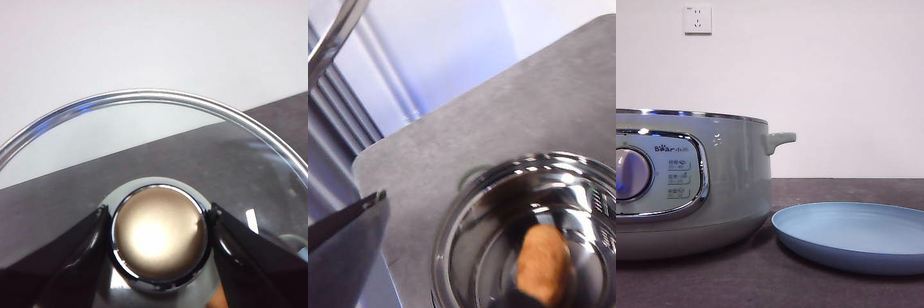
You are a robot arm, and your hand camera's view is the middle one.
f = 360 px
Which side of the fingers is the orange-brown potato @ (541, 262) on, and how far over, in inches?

Maybe 1.3 in right.

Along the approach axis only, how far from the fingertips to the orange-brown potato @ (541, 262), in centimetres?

About 19.7 cm, forward only.

